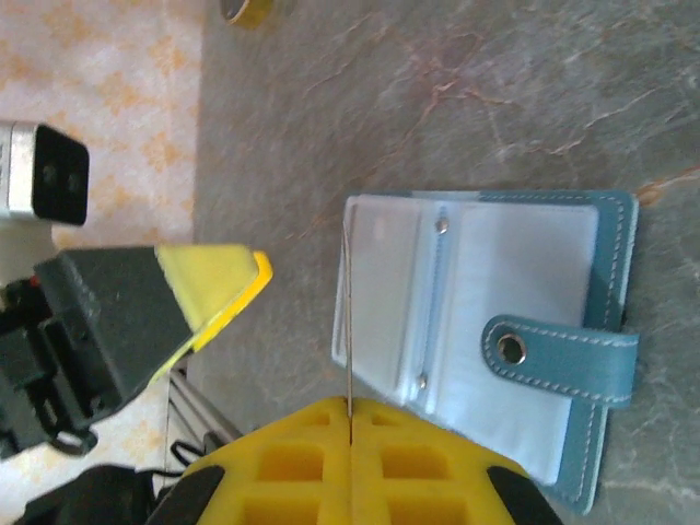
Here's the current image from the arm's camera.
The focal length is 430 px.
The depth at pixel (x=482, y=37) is 183 mm.
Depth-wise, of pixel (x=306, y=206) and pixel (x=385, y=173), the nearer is pixel (x=385, y=173).
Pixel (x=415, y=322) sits 194 mm from the camera.
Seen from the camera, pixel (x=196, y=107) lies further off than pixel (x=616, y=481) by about 460 mm.
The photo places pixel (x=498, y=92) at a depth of 175 mm.
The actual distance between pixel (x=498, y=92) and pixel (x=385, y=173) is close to 76 mm.
